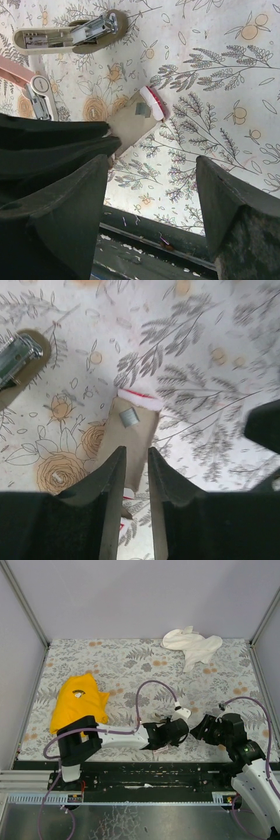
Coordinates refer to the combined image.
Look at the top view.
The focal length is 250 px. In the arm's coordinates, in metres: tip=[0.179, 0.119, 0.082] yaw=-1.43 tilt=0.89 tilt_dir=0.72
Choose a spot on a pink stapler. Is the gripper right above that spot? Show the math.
Pink stapler: pixel (5, 67)
Going straight down, the gripper lands at: (204, 138)
Gap right in the picture ≈ -0.220 m
Gap up in the picture ≈ 0.067 m
Picture right, in the arm's axes = (cos(yaw), sin(yaw)) = (cos(-1.43), sin(-1.43)) = (0.140, -0.990)
Picture up, in the arm's axes = (-sin(yaw), cos(yaw)) = (0.990, 0.140)
Move = gap right × picture right + gap up × picture up = -0.220 × (0.140, -0.990) + 0.067 × (0.990, 0.140) = (0.036, 0.227) m
Target = tip + move = (0.179, 0.119) + (0.036, 0.227) = (0.215, 0.346) m
Distance to move = √(0.036² + 0.227²) = 0.230 m
Lined up (within 0.02 m)? 0.230 ≥ 0.02, so no
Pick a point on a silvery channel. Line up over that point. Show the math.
Silvery channel: pixel (94, 29)
Going straight down, the gripper lands at: (204, 138)
Gap right in the picture ≈ -0.110 m
Gap up in the picture ≈ 0.100 m
Picture right, in the arm's axes = (cos(yaw), sin(yaw)) = (cos(-1.43), sin(-1.43)) = (0.140, -0.990)
Picture up, in the arm's axes = (-sin(yaw), cos(yaw)) = (0.990, 0.140)
Move = gap right × picture right + gap up × picture up = -0.110 × (0.140, -0.990) + 0.100 × (0.990, 0.140) = (0.084, 0.123) m
Target = tip + move = (0.179, 0.119) + (0.084, 0.123) = (0.263, 0.242) m
Distance to move = √(0.084² + 0.123²) = 0.149 m
Lined up before moving (within 0.02 m)? 0.149 ≥ 0.02, so no
